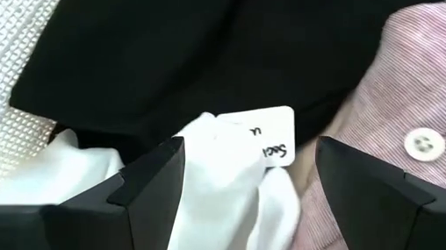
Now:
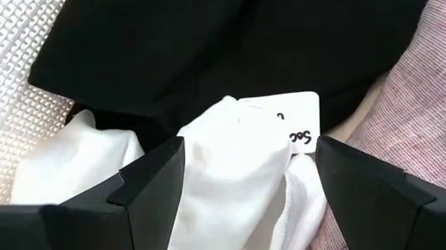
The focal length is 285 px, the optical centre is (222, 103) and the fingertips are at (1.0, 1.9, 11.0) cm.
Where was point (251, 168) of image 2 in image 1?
[229, 180]
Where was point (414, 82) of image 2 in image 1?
[378, 96]
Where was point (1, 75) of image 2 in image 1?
out of view
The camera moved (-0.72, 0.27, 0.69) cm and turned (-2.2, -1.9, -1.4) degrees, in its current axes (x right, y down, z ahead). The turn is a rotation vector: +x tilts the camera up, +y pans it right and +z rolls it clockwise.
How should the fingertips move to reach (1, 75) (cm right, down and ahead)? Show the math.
Match in image 1: out of view, so can't triangulate
Depth ≈ 12.7 cm
Right of the camera ≈ -10.0 cm
Down from the camera ≈ -1.3 cm
From the fingertips = (right, down, depth) − fingertips = (-10.0, -1.3, 12.7) − (1.0, 1.9, 11.0) = (-11.0, -3.2, 1.7) cm
Between the fingers? no
